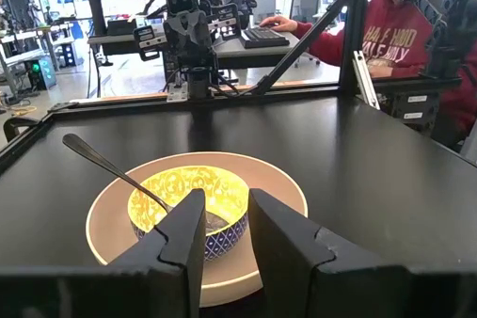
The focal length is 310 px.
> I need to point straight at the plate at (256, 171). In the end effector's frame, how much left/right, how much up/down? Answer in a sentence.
The alignment correction needed for the plate at (256, 171) in the gripper's frame is 0.054 metres to the right and 0.090 metres down.
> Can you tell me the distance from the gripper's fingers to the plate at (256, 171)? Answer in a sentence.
The plate is located 0.256 metres from the end effector's fingertips.
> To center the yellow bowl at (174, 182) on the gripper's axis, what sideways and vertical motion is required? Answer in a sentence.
The in-plane displacement from the gripper axis to the yellow bowl at (174, 182) amounts to 0.040 metres to the left and 0.093 metres down.
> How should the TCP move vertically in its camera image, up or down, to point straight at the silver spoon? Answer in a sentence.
Seen from the hand camera, aiming at the silver spoon calls for a shift down.
